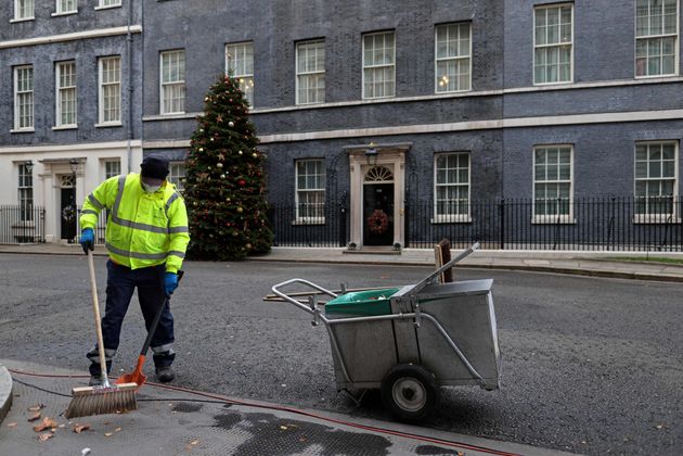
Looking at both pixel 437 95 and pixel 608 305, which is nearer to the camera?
pixel 608 305

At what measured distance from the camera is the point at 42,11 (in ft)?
80.8

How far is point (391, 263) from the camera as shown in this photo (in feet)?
51.3

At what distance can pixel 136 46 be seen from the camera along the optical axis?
22.9m

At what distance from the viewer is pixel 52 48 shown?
24.5m

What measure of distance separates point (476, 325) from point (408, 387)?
660 millimetres

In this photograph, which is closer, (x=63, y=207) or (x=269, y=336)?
(x=269, y=336)

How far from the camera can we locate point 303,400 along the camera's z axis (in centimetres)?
440

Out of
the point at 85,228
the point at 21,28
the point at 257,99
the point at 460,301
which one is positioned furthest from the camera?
the point at 21,28

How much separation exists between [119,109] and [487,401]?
22.7 meters

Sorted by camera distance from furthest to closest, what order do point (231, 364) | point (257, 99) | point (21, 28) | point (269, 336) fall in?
point (21, 28) → point (257, 99) → point (269, 336) → point (231, 364)

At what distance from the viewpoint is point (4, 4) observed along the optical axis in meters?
25.5

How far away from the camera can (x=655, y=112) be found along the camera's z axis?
16594 millimetres

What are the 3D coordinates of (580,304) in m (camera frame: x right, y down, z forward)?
(3.73, 1.19, 8.68)

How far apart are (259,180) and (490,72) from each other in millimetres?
8333

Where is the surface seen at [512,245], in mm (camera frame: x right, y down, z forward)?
(5378, 563, 17500)

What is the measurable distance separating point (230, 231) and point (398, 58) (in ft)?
27.4

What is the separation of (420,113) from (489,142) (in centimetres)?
256

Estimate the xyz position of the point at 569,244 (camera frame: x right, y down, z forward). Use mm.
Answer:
(7066, 520, 17203)

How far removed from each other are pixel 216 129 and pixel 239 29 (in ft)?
19.4

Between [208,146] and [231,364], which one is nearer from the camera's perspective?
[231,364]

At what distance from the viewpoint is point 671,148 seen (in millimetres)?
16719

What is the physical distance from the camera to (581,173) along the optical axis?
17.2 metres
